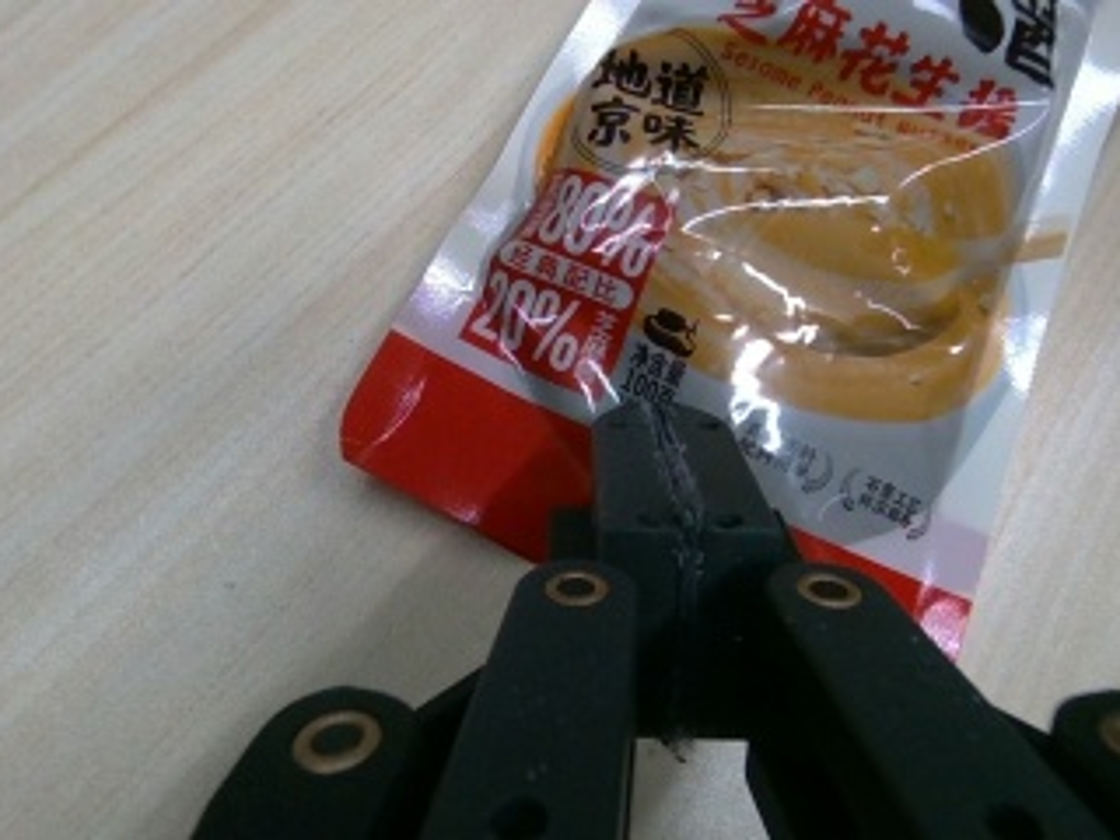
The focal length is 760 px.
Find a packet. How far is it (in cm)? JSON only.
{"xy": [754, 243], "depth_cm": 10.8}
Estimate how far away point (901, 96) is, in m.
0.126
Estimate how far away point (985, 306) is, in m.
0.121
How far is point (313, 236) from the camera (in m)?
0.122
